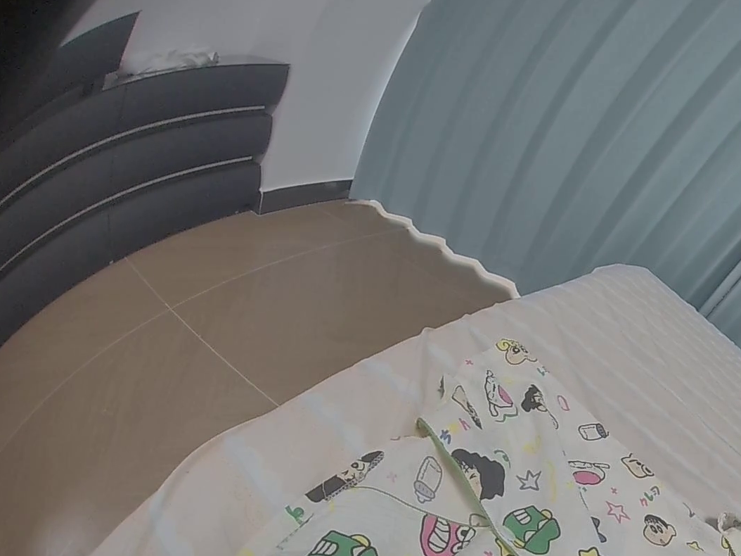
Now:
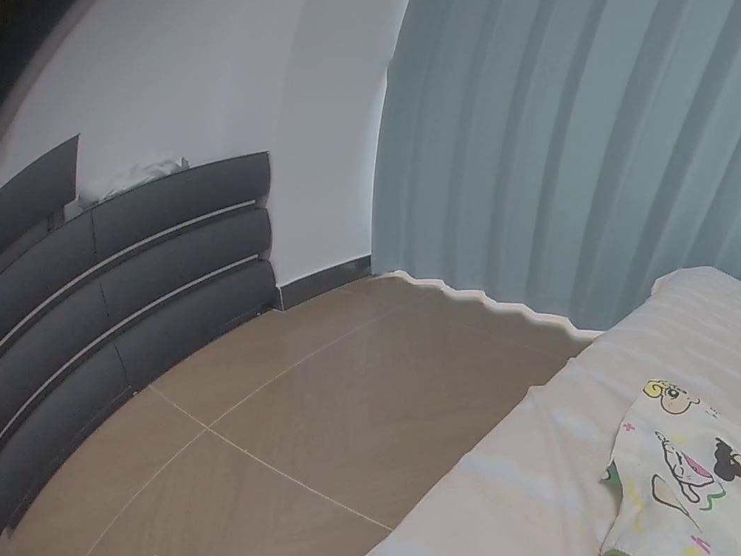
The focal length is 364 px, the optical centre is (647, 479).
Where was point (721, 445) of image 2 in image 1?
[533, 389]
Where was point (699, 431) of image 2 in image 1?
[523, 378]
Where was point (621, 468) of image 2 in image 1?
[447, 382]
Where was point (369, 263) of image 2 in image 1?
[349, 187]
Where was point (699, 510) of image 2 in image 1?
[493, 419]
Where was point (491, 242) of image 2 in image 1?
[464, 197]
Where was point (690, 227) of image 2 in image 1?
[641, 229]
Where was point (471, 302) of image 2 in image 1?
[431, 247]
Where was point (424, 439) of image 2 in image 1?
[353, 360]
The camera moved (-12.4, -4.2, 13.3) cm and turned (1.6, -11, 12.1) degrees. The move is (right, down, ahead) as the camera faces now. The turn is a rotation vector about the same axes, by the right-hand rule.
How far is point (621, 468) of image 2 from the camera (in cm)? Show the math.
Match in image 1: (447, 382)
Lens distortion: too large to triangulate
Depth by eye: about 21.2 cm
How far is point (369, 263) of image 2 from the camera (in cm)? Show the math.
Match in image 1: (349, 187)
Lens distortion: too large to triangulate
Depth by eye: about 119.6 cm
